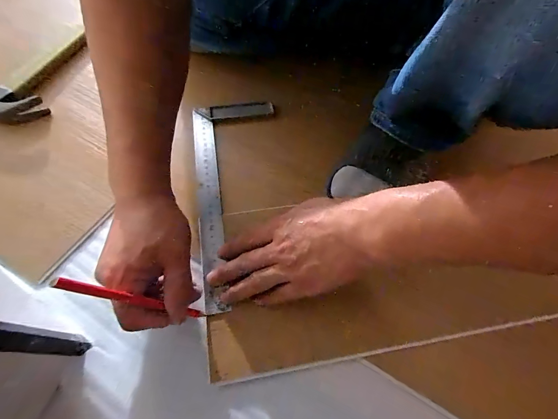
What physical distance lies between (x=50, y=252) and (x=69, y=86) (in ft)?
0.844

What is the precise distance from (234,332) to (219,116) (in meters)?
0.301

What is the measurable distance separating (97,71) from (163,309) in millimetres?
225

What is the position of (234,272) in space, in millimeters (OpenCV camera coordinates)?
(-48, 67, 320)

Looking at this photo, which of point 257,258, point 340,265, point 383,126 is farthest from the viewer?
point 383,126

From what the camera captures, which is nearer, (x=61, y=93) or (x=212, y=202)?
(x=212, y=202)

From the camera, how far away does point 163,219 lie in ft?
0.914

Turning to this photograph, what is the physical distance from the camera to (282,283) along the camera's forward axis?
29.4 cm

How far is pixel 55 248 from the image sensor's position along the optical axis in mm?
381

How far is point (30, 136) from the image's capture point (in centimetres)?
42.5

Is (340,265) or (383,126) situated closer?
(340,265)

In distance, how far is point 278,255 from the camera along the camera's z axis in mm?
293

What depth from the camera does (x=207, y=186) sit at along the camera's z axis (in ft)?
1.292

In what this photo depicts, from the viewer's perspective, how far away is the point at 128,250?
25.2 cm

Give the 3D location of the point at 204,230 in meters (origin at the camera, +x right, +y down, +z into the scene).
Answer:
(-0.091, 0.025, 0.366)

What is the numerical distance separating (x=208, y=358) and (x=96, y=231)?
0.206 meters

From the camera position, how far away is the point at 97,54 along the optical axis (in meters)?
0.274

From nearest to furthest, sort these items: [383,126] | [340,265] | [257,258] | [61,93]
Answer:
[340,265], [257,258], [383,126], [61,93]

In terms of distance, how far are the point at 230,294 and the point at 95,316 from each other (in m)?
0.143

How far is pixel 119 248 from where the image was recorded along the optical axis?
254mm

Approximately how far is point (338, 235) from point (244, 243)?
116 mm

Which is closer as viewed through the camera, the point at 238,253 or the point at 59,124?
the point at 238,253

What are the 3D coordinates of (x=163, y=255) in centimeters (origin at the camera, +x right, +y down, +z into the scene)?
(-10.2, 4.1, 26.7)
